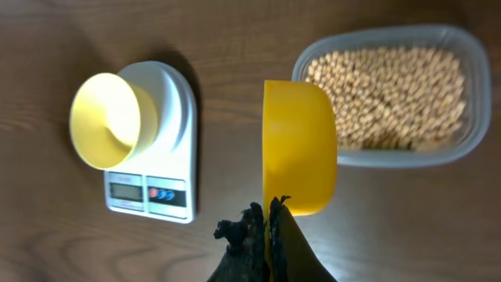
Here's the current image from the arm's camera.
Q1. Scanning this image right to left, as in Arabic, would you reach the container at (444, 37) before or after the centre?
A1. before

Q2. After a vertical flip (top swapped with bottom), which half of the image would the part of the scale at (150, 182) be in, right or left?
A2. left

